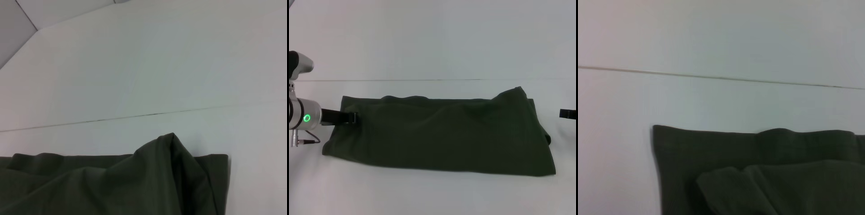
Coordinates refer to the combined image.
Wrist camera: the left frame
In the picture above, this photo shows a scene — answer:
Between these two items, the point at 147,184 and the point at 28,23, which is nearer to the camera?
the point at 147,184

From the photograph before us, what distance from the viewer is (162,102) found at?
454 mm

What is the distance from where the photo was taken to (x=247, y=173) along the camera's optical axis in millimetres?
300

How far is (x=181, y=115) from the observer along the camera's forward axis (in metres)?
0.411

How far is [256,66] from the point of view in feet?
1.387

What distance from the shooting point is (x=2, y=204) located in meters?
0.432

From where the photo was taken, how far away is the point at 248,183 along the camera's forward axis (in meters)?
0.292

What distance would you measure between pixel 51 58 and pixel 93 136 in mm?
493

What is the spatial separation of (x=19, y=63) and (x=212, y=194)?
0.866m

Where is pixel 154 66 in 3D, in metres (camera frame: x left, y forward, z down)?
(-0.016, 0.552, -0.085)

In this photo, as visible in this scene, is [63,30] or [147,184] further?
[63,30]

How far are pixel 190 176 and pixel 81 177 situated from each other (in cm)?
16.4

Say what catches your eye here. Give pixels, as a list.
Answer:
- peak (172, 139)

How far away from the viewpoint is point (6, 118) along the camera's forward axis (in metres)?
0.672

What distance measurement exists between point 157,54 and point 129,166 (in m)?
0.299

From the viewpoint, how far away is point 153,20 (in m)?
0.733

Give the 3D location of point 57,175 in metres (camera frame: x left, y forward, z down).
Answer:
(0.137, 0.422, 0.105)

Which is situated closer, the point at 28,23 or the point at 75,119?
the point at 75,119
